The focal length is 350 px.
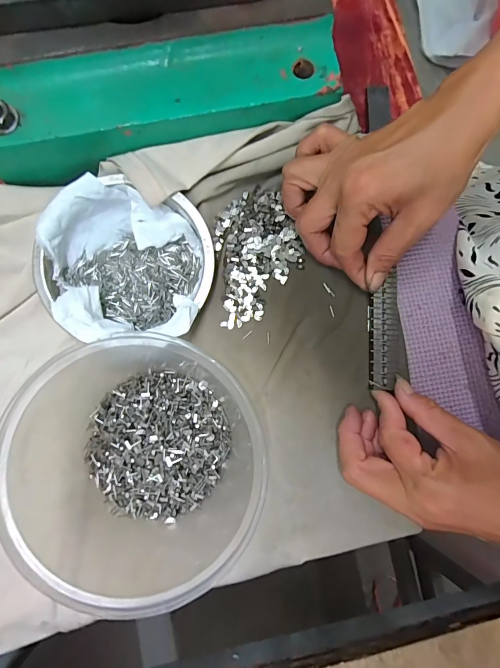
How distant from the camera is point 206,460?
0.25 metres

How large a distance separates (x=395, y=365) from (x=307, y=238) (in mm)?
111

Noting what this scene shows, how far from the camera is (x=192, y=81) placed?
0.23 m

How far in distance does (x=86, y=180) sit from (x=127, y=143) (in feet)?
0.13

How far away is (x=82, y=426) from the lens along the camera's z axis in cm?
24.3

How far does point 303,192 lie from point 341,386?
143 millimetres

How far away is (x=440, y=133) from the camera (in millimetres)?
192

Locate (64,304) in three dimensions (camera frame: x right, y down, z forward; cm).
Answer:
(-12.4, -2.0, 23.3)

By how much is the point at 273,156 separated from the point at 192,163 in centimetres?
6.0

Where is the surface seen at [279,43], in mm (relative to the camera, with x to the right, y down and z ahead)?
(20, -197, 235)

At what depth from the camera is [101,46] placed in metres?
0.22

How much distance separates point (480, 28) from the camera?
43.76 inches

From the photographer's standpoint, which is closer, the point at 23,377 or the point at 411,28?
the point at 23,377

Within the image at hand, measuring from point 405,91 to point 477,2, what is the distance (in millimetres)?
1321

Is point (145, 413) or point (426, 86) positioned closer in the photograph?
point (145, 413)

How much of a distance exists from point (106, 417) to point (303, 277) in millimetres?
176

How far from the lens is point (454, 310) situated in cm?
27.1

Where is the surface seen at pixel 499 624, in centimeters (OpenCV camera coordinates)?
(15.8, 18.4, 22.0)

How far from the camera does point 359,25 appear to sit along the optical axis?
0.999 ft

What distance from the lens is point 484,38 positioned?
3.611ft

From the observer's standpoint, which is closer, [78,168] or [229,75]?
[229,75]
